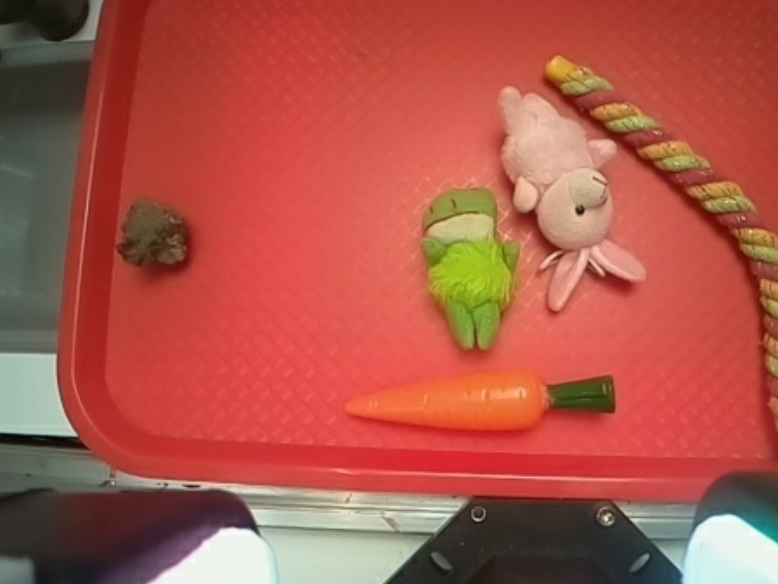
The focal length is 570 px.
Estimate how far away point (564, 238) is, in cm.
27.5
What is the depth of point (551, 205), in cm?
27.2
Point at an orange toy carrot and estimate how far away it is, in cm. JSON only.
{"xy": [479, 402], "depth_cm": 26.6}
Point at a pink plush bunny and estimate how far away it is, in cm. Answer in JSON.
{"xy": [567, 193], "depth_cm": 26.9}
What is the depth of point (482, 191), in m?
0.276
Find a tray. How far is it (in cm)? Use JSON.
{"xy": [279, 52], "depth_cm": 31.1}
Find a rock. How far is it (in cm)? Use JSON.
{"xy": [155, 234], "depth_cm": 28.3}
